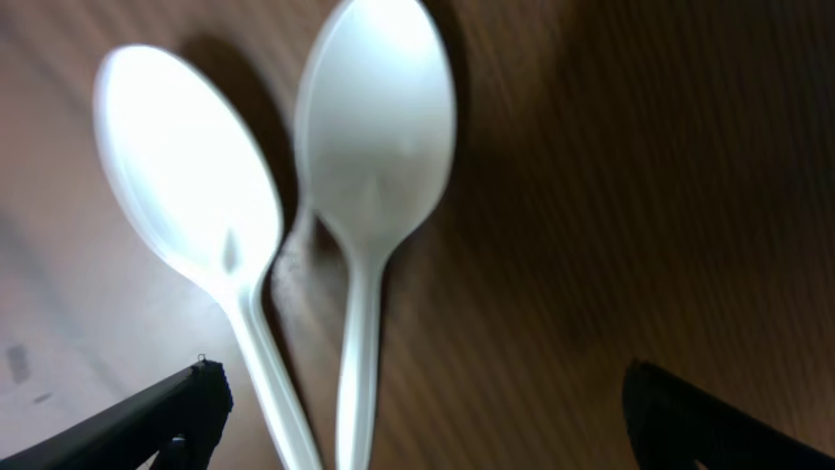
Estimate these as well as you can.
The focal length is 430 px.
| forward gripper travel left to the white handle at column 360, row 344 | 3.3 cm |
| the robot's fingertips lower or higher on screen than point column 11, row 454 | higher |
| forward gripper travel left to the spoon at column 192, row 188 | 3.2 cm |
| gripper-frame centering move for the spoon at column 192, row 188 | 5.8 cm to the left, 3.5 cm up |
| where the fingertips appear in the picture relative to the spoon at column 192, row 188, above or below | below |
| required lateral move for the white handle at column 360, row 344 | left |
